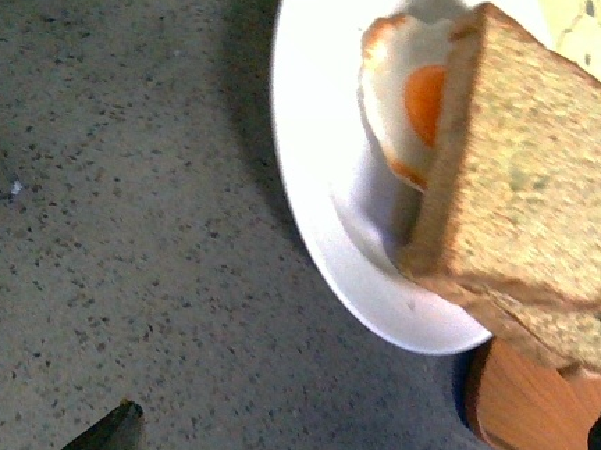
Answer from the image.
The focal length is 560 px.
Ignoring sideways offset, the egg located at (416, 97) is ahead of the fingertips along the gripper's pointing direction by 18.0 cm.
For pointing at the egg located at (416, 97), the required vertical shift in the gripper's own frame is up.
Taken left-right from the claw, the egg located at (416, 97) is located 3.6 cm right.
